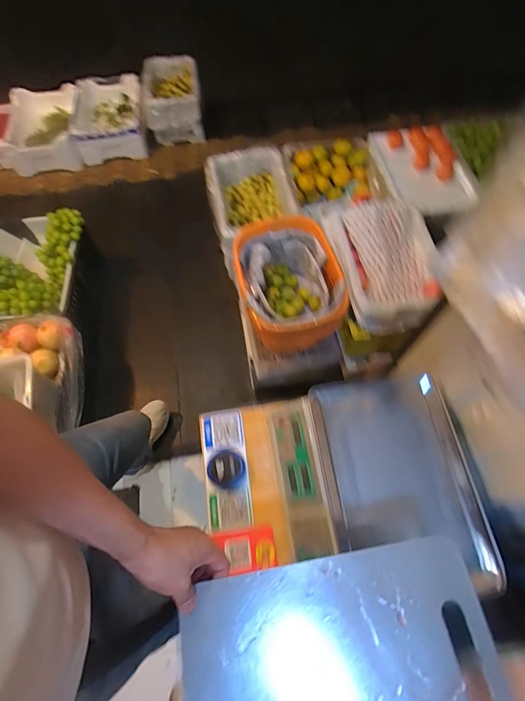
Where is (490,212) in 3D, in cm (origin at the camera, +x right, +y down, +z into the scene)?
(20.2, -12.2, 31.2)

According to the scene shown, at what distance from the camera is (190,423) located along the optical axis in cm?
136.4

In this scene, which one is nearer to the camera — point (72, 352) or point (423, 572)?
point (423, 572)

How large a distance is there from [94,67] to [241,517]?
2.669m

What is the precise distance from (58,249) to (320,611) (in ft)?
4.781

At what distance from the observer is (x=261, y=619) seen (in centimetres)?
40.4

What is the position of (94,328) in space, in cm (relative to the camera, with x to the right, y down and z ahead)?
(-70.1, -9.4, 147.3)

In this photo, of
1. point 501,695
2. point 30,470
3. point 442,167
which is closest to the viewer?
point 30,470

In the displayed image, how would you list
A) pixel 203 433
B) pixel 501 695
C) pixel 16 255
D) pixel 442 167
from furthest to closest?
pixel 16 255
pixel 442 167
pixel 203 433
pixel 501 695

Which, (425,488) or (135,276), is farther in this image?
(135,276)

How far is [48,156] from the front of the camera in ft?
6.464

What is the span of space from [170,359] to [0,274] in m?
0.696

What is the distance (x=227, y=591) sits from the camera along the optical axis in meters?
0.418

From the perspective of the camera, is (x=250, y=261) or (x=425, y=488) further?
(x=250, y=261)

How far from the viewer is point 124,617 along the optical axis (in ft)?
1.741

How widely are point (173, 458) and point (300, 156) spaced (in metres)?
1.274

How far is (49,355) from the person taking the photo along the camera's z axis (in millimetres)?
1175

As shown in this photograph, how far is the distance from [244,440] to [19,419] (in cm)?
47.3

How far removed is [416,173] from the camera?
1316 mm

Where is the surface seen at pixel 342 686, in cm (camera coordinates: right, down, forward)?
(8.5, 35.9, 37.6)

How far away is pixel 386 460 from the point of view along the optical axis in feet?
2.171

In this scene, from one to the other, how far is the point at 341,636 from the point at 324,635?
0.78 inches

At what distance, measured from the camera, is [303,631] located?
1.306 feet
